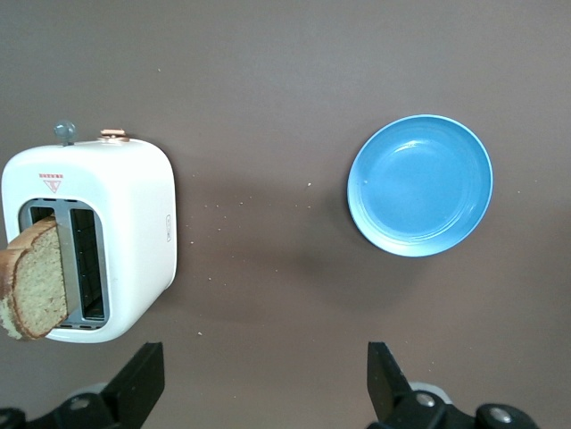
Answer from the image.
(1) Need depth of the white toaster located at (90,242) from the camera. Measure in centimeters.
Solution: 38.3
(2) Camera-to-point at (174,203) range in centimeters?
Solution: 49.5
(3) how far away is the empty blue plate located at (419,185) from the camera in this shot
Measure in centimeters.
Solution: 49.3
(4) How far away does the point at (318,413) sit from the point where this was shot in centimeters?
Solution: 60.3
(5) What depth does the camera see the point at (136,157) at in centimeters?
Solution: 41.2
